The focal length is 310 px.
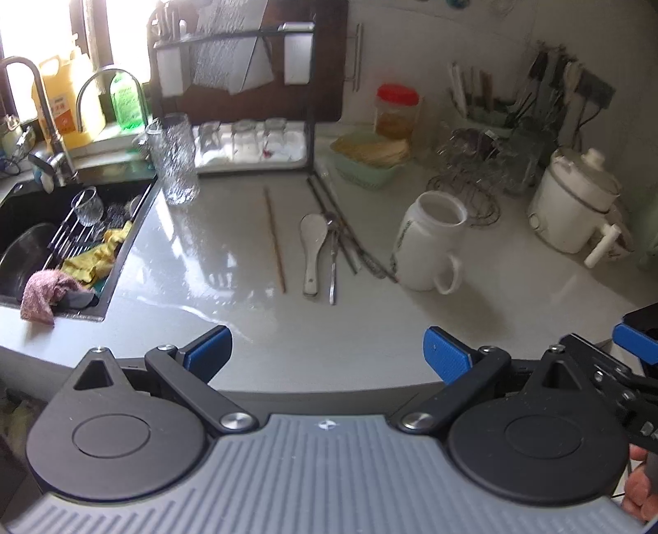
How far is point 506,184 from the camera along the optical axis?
0.580 meters

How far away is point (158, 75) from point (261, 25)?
204mm

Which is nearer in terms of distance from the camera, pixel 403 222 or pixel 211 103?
pixel 403 222

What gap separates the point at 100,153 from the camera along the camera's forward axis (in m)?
0.696

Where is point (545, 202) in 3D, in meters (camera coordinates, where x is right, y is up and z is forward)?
(0.456, 0.119, 0.528)

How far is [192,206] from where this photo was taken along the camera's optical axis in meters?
0.549

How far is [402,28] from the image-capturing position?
1.741ft

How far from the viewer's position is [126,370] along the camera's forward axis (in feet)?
0.256

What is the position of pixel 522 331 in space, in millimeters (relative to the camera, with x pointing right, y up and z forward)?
(308, -115, 412)

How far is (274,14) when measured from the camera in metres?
0.428

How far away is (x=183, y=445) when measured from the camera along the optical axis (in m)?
0.048

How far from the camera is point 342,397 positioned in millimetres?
342

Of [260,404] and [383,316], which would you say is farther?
[383,316]

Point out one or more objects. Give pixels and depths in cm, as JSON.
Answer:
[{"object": "pale glossy counter", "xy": [411, 329], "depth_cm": 41.0}]

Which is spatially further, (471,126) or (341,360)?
(471,126)

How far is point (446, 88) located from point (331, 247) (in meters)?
0.514

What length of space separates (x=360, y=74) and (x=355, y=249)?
42.3 cm

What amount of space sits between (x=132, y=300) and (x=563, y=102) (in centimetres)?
100.9
